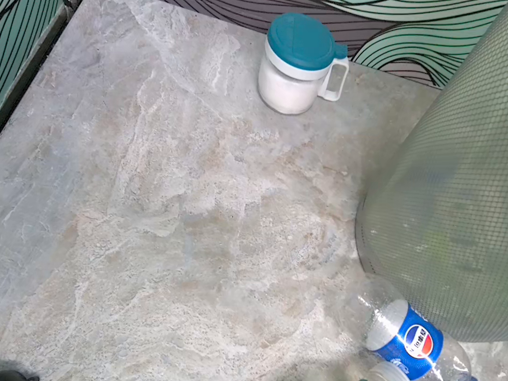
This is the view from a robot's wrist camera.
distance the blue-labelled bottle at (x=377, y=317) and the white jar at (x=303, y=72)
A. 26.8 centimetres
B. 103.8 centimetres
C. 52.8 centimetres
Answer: A
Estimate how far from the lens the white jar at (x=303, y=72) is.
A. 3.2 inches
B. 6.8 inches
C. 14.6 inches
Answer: C
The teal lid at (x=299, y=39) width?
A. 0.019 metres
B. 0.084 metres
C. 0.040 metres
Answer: B
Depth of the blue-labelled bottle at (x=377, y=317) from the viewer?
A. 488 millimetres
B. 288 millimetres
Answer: B
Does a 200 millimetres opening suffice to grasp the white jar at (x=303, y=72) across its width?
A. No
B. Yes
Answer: B
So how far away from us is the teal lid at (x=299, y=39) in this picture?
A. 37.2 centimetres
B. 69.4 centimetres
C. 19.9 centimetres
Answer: A
